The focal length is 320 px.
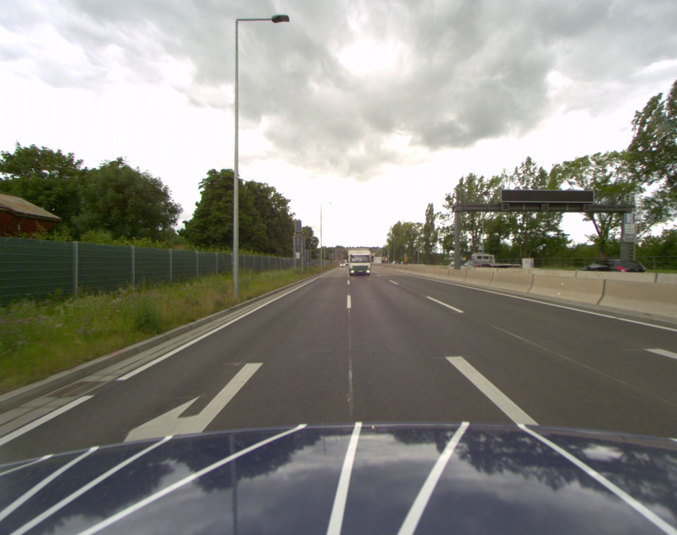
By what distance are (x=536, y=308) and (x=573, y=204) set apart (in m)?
19.8

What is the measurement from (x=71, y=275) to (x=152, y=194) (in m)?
15.6

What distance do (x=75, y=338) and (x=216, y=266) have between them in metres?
14.1

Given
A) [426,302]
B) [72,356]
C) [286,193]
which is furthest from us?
[286,193]

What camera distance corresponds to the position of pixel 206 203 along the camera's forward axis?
40.1 m

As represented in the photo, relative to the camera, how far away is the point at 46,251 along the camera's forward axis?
30.0ft

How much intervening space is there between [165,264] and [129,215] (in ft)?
35.2

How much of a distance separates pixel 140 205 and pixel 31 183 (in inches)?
314

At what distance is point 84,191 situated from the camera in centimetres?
2212

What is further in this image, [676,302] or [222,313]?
[222,313]

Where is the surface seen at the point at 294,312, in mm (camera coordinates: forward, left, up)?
(10845, 1438, -1520)

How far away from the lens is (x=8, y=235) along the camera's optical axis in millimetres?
11827

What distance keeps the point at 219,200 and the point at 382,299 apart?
3162 centimetres

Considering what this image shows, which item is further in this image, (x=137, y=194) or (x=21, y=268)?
(x=137, y=194)

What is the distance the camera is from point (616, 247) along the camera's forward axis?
3470 centimetres

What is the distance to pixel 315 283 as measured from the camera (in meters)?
24.9

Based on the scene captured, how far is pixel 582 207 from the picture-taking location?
2402 centimetres

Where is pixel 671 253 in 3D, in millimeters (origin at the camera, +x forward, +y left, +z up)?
(28804, -32806, 1395)

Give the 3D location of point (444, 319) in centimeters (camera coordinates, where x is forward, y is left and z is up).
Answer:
(876, -302, -148)

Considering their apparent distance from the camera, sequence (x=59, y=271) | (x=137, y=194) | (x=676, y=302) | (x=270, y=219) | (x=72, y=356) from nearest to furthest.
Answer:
(x=72, y=356) → (x=676, y=302) → (x=59, y=271) → (x=137, y=194) → (x=270, y=219)

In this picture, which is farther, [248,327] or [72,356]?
[248,327]

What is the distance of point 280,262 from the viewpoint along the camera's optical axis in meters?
36.9

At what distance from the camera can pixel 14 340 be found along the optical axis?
5.41 meters
